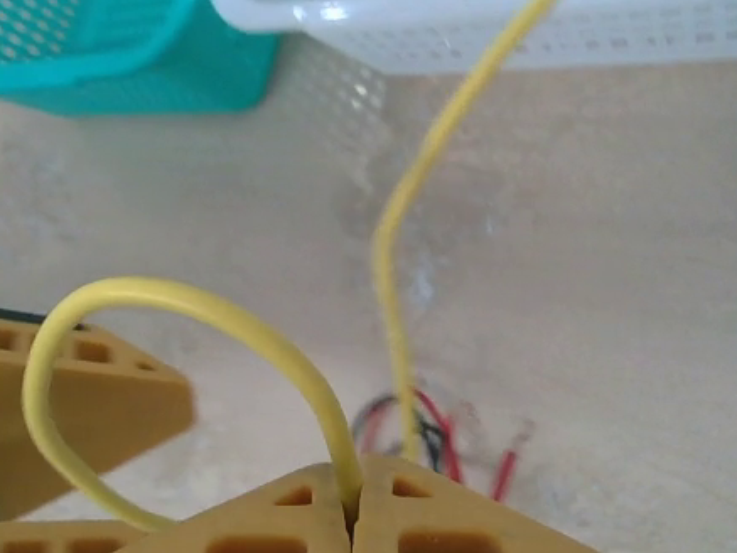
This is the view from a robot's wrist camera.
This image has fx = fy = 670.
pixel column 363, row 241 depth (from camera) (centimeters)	34.2
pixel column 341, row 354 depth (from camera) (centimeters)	32.8
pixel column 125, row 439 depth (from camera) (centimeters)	18.0
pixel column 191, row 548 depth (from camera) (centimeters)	6.9
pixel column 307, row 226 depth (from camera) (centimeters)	35.9
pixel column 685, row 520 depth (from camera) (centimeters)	24.7
